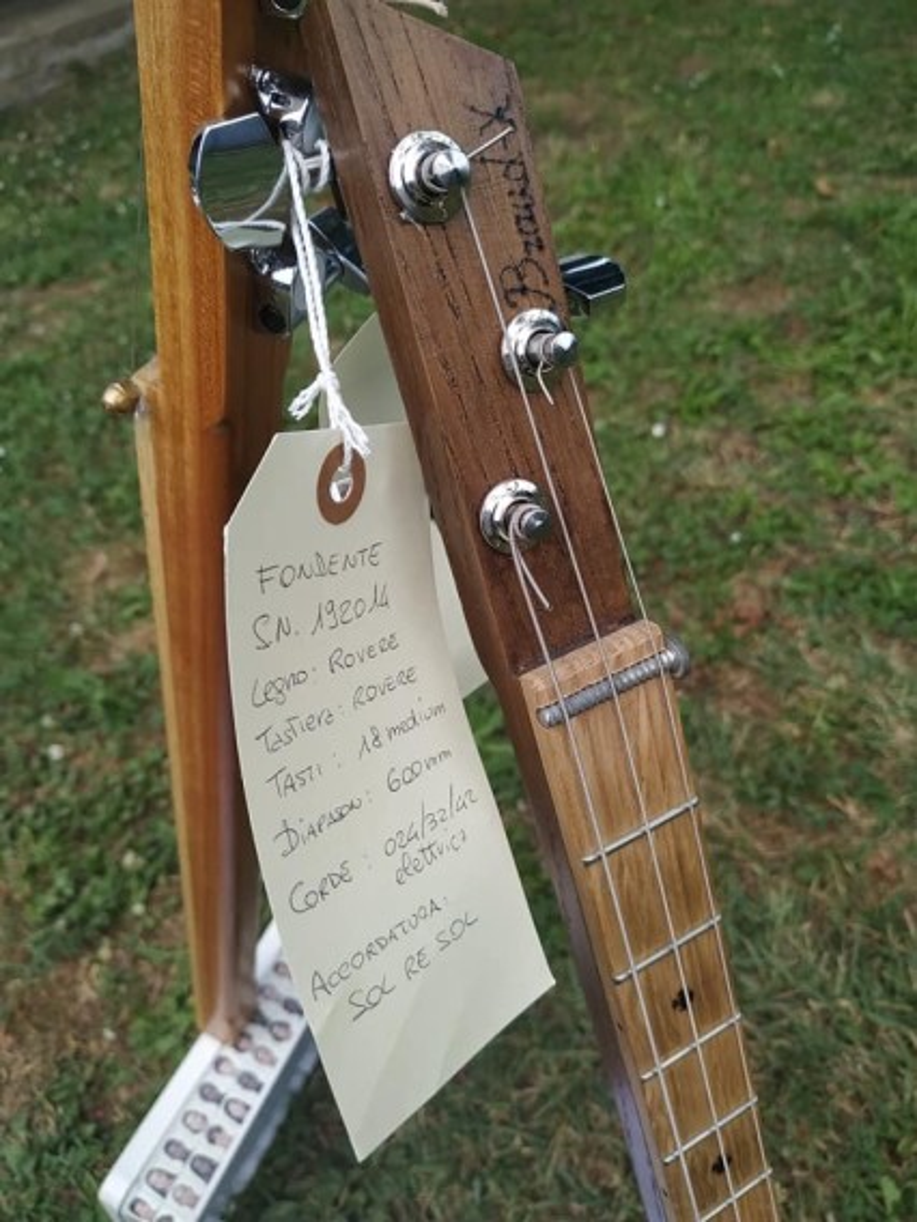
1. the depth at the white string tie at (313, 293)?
Approx. 318 mm.
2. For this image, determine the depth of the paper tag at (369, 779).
Approx. 352 mm.
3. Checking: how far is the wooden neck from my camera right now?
Approx. 359 mm.
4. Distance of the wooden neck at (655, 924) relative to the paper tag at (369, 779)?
Approx. 64 mm.
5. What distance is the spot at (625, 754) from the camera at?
Approx. 349 mm.
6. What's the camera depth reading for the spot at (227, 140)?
Approx. 300 mm.
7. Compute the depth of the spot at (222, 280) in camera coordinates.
Approx. 329 mm.
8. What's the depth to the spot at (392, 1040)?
Approx. 368 mm.
